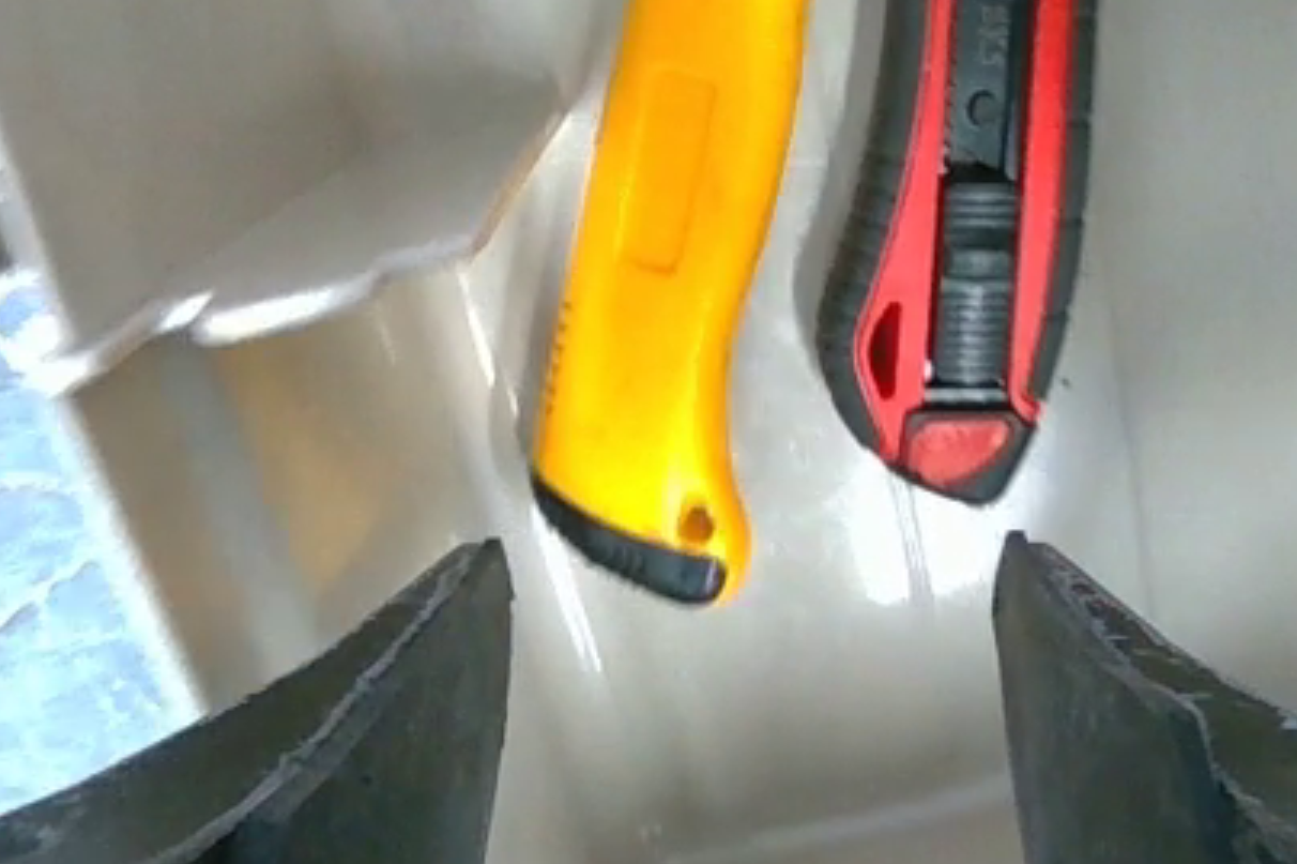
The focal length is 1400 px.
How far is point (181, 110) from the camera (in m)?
0.151
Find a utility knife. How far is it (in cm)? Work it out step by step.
Position in the image: (980, 49)
Opposite edges: (879, 49), (1090, 73)
Size in the image = √((1090 − 879)² + (73 − 49)²) = 212 px
True size ≈ 3.3 cm
Distance = focal length × true size / size in the image = 1400 × 3.3 / 212 = 21.8 cm
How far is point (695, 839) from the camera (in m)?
0.272
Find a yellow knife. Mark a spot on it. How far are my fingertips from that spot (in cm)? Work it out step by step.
Where the fingertips would meet: at (755, 579), depth ≈ 14.9 cm
Yellow knife: at (675, 210), depth ≈ 21.1 cm
Forward = object depth − fingertip depth = 21.1 − 14.9 = 6.2 cm
Right of the fingertips ≈ -1.3 cm
Down from the fingertips ≈ -4.8 cm
Straight-line distance = √(forward² + right² + down²) = √(6.2² + (-1.3)² + (-4.8)²) = 7.9 cm
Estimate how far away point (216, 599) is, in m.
0.142
